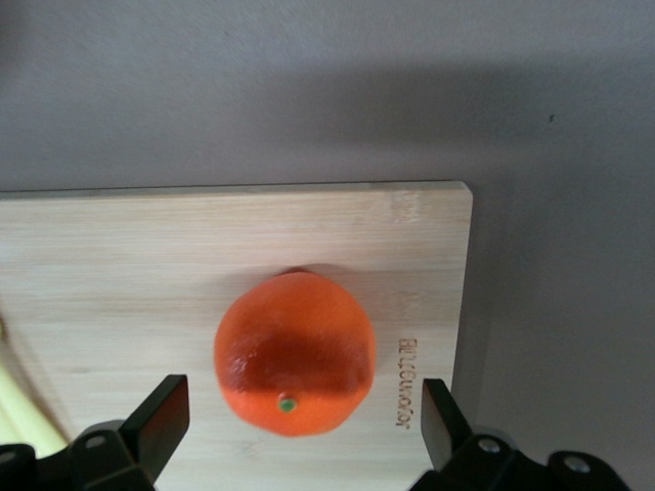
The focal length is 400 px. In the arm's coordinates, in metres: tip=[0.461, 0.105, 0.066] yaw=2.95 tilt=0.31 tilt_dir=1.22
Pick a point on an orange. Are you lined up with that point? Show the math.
Orange: at (294, 345)
Going straight down, the gripper lands at: (306, 397)
Gap right in the picture ≈ -0.004 m
Gap up in the picture ≈ 0.023 m
Picture right, in the arm's axes = (cos(yaw), sin(yaw)) = (cos(2.95), sin(2.95)) = (-0.982, 0.190)
Picture up, in the arm's axes = (-sin(yaw), cos(yaw)) = (-0.190, -0.982)
Move = gap right · picture right + gap up · picture up = -0.004 · (-0.982, 0.190) + 0.023 · (-0.190, -0.982) = (0.000, -0.023) m
Target = tip + move = (0.461, 0.105) + (0.000, -0.023) = (0.461, 0.082) m
Distance to move = √(0.000² + (-0.023)²) = 0.023 m
Lined up (within 0.02 m)? 0.023 ≥ 0.02, so no
